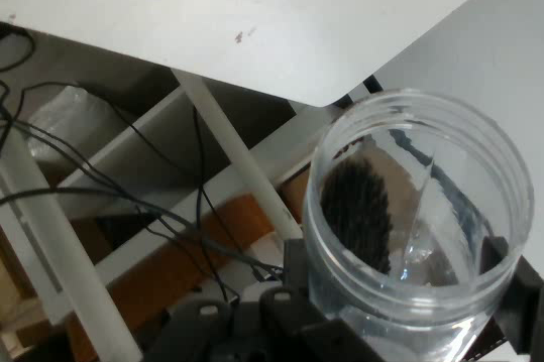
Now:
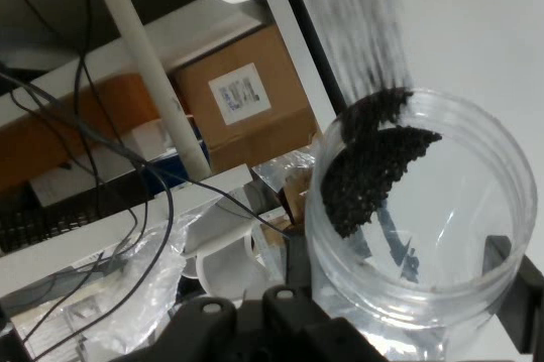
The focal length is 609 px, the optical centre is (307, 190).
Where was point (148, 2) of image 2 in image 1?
[252, 130]
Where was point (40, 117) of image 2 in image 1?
[171, 247]
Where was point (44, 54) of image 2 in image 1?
[170, 193]
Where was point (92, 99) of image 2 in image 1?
[215, 221]
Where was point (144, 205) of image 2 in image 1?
hidden
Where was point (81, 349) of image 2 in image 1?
out of view
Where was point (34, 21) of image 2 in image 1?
[158, 165]
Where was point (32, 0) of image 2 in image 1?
[155, 147]
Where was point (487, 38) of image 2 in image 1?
out of view
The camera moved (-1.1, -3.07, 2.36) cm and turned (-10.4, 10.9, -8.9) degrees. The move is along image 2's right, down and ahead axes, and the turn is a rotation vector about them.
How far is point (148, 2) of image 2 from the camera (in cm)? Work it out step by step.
In image 1: (252, 130)
Lens distortion: small
Corrected for the turn = (252, 130) rotated by (10.4, -10.9, 8.9) degrees = (147, -7)
Parallax in y = -7 - 2 = -9 px, too small to triangulate
Estimated depth ~ 133.0 cm
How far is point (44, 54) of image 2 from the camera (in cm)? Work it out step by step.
In image 1: (170, 193)
Lens distortion: small
Corrected for the turn = (170, 193) rotated by (10.4, -10.9, 8.9) degrees = (48, 45)
Parallax in y = 45 - 54 = -9 px, too small to triangulate
Estimated depth ~ 149.5 cm
